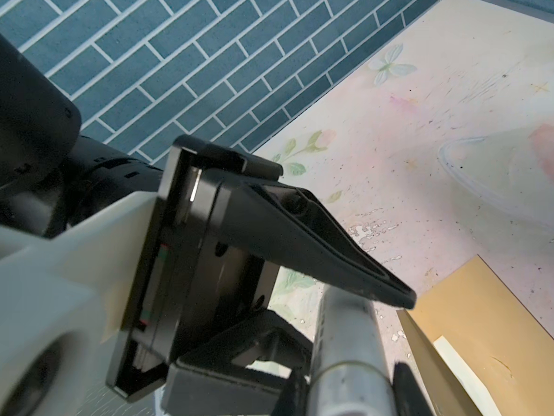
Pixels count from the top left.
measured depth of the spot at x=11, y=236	0.087 m
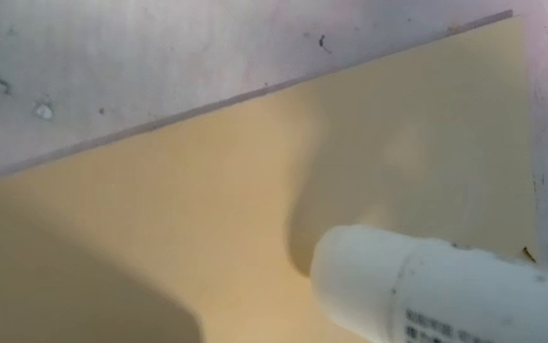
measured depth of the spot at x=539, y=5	0.220 m
